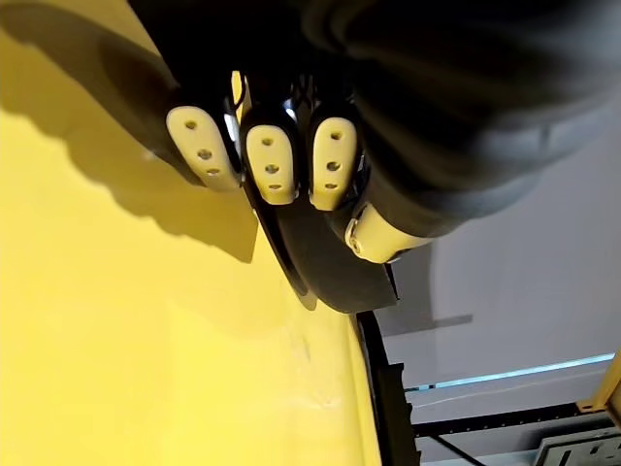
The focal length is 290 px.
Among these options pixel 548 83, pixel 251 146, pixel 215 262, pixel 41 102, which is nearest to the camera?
pixel 548 83

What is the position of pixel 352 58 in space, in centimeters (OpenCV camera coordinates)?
(0.8, -4.1, 6.5)

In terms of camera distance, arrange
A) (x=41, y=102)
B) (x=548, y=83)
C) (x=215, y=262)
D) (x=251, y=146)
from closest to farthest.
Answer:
(x=548, y=83), (x=251, y=146), (x=41, y=102), (x=215, y=262)

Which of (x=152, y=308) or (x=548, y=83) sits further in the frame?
(x=152, y=308)

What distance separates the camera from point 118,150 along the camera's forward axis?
0.126 meters

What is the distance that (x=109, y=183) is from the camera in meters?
0.126

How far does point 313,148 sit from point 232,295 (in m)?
0.113

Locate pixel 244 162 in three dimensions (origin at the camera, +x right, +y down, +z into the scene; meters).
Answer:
(-0.025, -0.026, 0.096)

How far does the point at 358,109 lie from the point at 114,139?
0.354ft

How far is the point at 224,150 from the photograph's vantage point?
9.1 centimetres

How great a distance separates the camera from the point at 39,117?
0.110 metres

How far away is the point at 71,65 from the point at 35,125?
0.090 feet

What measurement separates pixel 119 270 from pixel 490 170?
0.440ft

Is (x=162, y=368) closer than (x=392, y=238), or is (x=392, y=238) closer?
(x=392, y=238)

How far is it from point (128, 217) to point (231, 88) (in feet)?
0.269

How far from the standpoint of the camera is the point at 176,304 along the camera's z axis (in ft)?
0.451

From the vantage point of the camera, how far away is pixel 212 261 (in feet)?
0.505

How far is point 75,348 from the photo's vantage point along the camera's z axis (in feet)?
0.311

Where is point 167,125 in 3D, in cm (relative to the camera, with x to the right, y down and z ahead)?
(-4.3, -3.2, 8.3)

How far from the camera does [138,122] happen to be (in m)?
0.089

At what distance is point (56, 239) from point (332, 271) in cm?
10.9

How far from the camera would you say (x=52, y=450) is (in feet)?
0.209

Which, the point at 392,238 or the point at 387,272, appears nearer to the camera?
the point at 392,238
